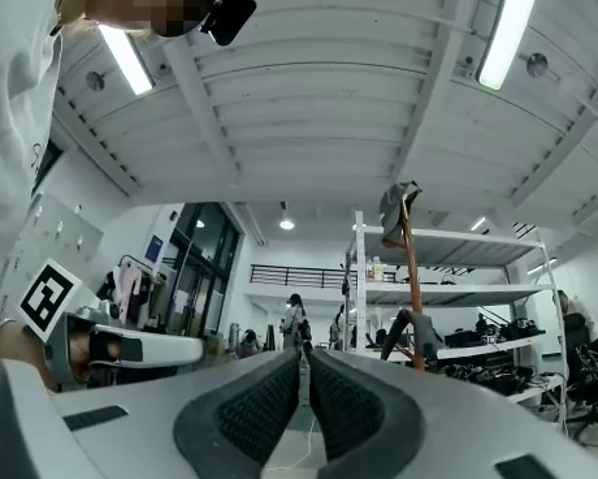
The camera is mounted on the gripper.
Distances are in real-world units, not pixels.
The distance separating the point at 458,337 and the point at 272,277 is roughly 17.2ft.
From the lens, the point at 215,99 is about 5.1ft away.
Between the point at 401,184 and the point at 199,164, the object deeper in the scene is the point at 199,164.
